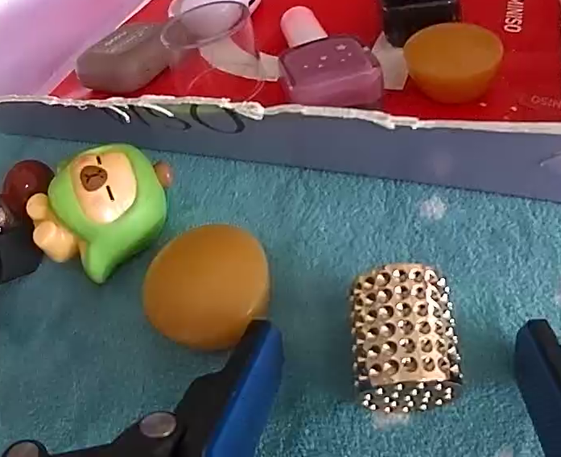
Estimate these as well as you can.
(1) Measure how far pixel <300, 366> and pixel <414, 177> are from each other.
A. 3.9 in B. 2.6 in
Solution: B
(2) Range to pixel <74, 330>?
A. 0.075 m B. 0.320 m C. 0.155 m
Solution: C
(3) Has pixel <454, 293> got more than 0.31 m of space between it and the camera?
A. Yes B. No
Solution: B
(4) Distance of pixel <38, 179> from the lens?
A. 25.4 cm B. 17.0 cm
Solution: B
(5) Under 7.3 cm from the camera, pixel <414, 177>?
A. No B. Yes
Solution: A
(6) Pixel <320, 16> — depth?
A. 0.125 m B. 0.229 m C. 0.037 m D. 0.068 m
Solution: B
